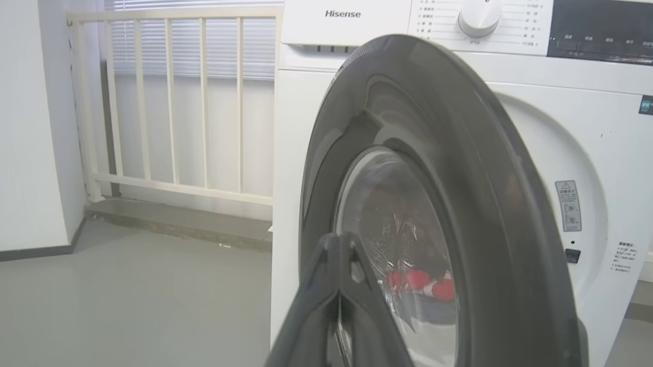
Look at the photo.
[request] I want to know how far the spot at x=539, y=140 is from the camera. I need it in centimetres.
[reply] Around 45.5 centimetres.
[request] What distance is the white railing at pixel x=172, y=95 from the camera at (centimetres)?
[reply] Around 168.9 centimetres.
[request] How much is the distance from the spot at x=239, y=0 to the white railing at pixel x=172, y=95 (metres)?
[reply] Around 0.578 metres.
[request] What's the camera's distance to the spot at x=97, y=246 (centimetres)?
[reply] Around 156.1 centimetres.
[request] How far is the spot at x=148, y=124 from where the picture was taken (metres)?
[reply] Around 1.806 metres.
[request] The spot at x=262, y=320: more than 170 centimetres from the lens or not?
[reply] No.
